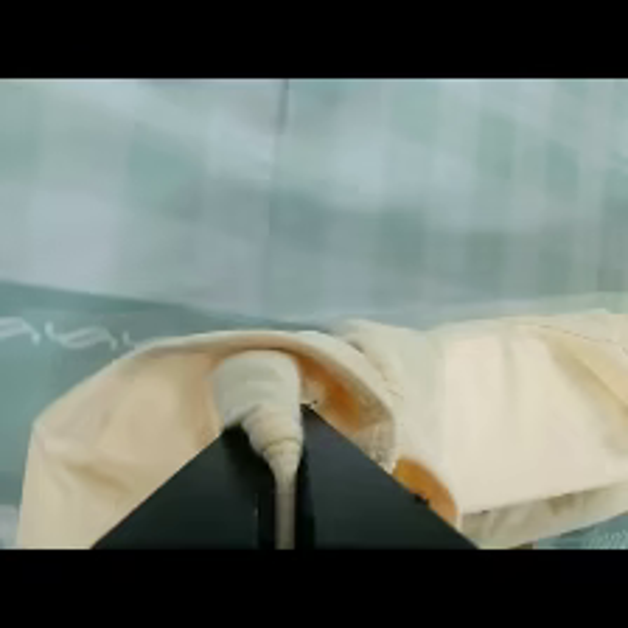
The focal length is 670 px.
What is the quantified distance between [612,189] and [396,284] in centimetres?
25.4

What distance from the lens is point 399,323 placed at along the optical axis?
0.421 metres

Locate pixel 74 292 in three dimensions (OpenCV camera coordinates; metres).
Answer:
(-0.098, -0.014, 0.302)

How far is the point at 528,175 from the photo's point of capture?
489 millimetres

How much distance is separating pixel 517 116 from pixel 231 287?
10.46 inches

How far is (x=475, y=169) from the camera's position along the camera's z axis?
456mm

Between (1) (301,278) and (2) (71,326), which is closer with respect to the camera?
(2) (71,326)

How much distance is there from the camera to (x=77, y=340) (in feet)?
0.992

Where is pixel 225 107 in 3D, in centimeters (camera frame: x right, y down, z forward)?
(-3.4, -11.2, 34.6)

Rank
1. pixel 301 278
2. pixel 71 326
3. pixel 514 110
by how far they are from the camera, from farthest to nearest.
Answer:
pixel 514 110
pixel 301 278
pixel 71 326

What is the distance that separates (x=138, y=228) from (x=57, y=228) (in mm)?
38

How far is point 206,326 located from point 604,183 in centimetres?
37.8

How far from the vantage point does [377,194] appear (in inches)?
15.99

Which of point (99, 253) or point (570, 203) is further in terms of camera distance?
point (570, 203)

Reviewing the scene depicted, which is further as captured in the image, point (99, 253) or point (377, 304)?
point (377, 304)

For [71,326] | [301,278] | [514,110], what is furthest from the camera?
[514,110]

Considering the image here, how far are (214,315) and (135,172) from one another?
0.261 feet

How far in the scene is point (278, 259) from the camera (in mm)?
366

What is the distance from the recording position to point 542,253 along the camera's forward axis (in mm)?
501

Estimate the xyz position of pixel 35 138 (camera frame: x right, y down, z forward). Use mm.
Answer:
(-112, -81, 292)

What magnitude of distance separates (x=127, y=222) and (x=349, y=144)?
0.480 ft

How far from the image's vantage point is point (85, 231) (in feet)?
1.000

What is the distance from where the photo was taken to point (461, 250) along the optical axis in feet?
1.478
